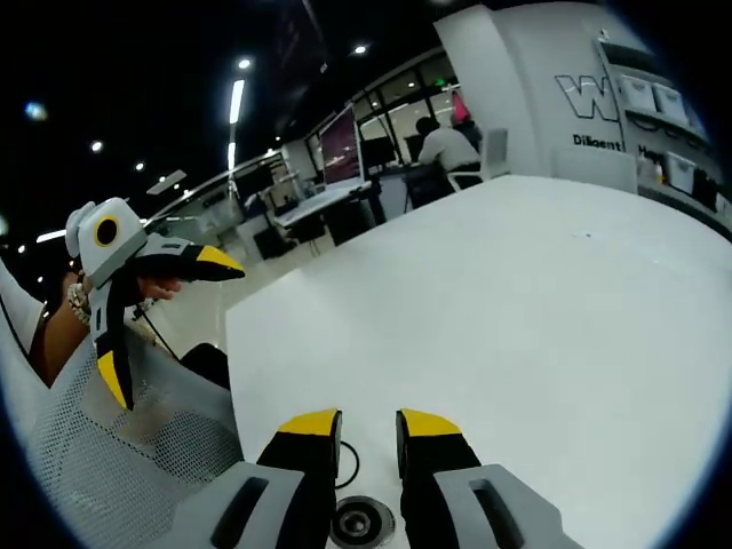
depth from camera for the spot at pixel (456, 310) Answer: Depth: 0.268 metres.
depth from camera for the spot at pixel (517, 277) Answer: Depth: 0.281 metres.
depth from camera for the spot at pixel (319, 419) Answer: Depth: 0.091 metres.
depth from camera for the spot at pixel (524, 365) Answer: Depth: 0.176 metres.
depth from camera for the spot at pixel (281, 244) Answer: Depth: 3.379 metres.
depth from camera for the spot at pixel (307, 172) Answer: Depth: 4.812 metres.
